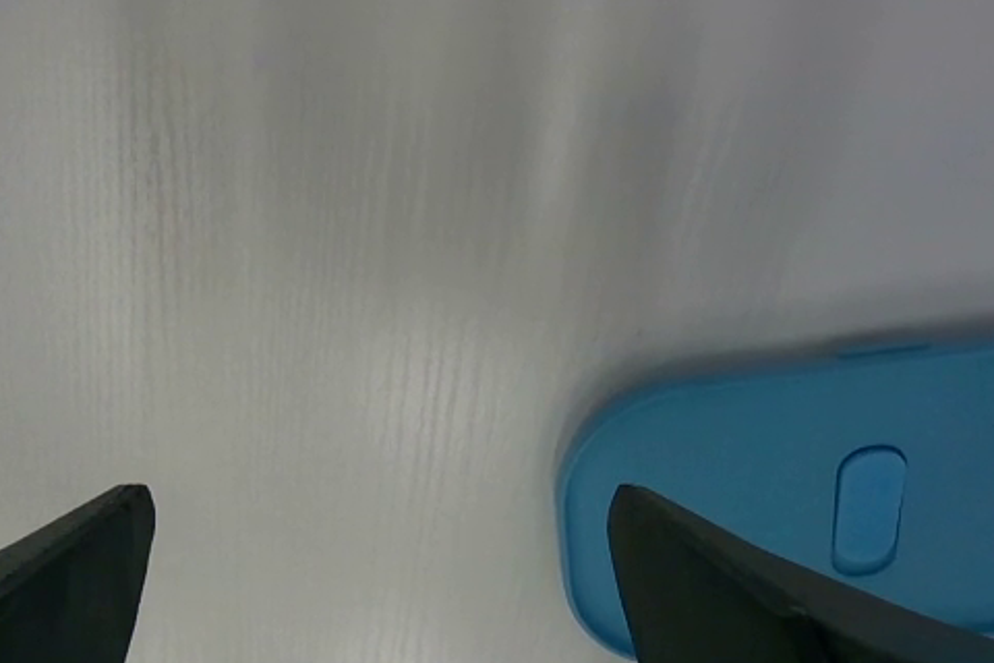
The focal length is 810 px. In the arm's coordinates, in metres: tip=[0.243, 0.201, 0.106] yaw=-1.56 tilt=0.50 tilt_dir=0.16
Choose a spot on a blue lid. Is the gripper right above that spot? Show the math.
Blue lid: pixel (883, 469)
Spot straight below the gripper: (407, 346)
Gap right in the picture ~ 0.142 m
Gap up in the picture ~ -0.036 m
Picture right, in the arm's axes = (cos(yaw), sin(yaw)) = (cos(-1.56), sin(-1.56)) = (0.011, -1.000)
Picture up, in the arm's axes = (-sin(yaw), cos(yaw)) = (1.000, 0.011)
Move = gap right * picture right + gap up * picture up = 0.142 * (0.011, -1.000) + (-0.036) * (1.000, 0.011) = (-0.034, -0.142) m
Goal = tip + move = (0.243, 0.201) + (-0.034, -0.142) = (0.209, 0.059) m
Distance to move = sqrt((-0.034)**2 + (-0.142)**2) = 0.146 m
Lined up (within 0.02 m)? 0.146 >= 0.02, so no
